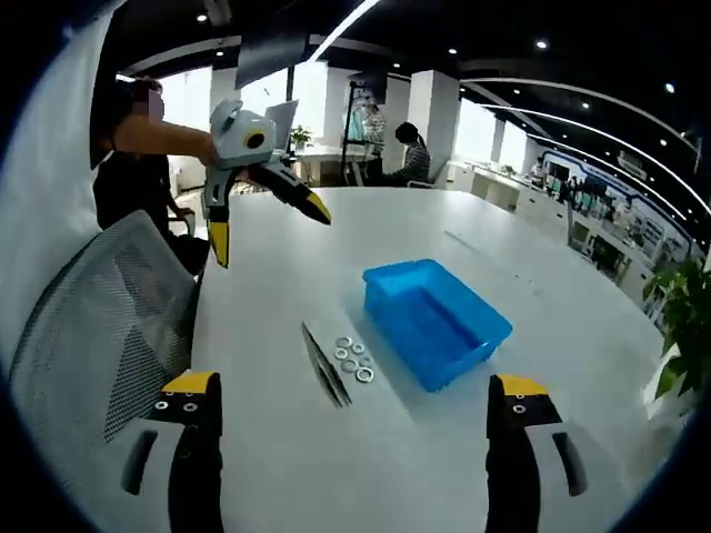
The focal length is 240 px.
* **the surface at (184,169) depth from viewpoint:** 2.97 metres
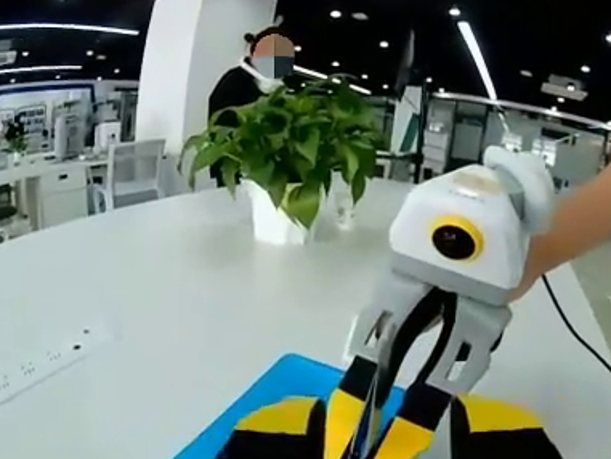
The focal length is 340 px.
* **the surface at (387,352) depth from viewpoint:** 0.17 metres
